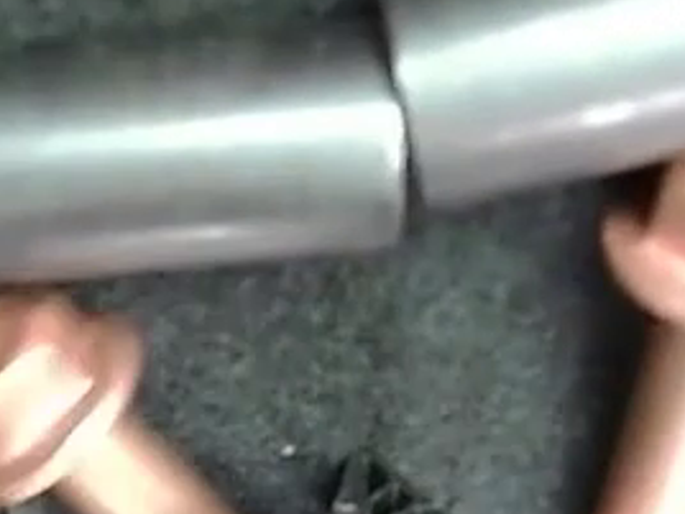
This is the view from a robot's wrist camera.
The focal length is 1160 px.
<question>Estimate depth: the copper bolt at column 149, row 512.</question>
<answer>The copper bolt at column 149, row 512 sits about 12.3 centimetres away.</answer>
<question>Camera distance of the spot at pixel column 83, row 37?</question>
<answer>11.0 centimetres or so.</answer>
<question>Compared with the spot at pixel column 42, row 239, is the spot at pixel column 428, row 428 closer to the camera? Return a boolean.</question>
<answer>false</answer>
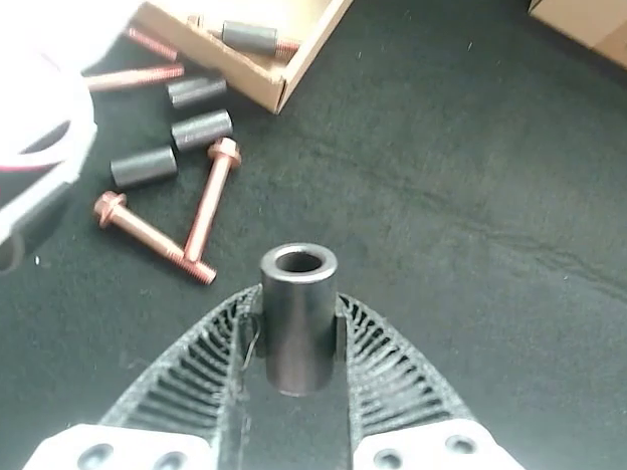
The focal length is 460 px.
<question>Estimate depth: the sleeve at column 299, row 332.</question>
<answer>The sleeve at column 299, row 332 sits about 12.0 centimetres away.</answer>
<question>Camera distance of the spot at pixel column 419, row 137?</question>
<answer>34.9 centimetres or so.</answer>
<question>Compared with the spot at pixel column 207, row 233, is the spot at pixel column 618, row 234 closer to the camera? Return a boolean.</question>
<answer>false</answer>
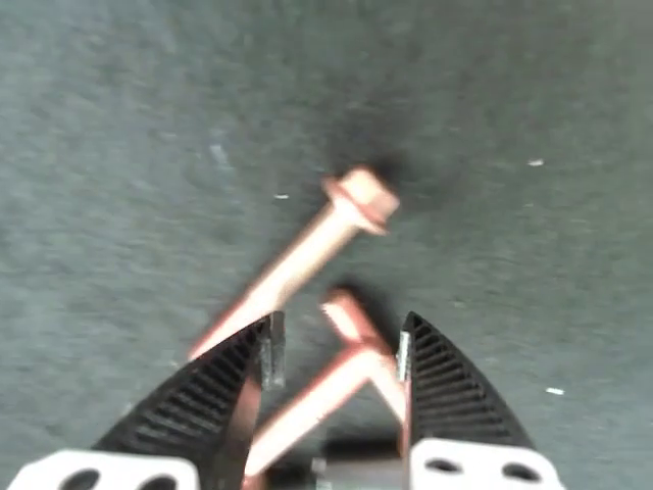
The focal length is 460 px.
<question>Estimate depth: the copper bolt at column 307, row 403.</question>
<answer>The copper bolt at column 307, row 403 sits about 17.9 centimetres away.</answer>
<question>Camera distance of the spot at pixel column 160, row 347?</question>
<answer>18.4 centimetres or so.</answer>
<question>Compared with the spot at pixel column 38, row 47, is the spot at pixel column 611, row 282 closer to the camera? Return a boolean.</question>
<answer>false</answer>
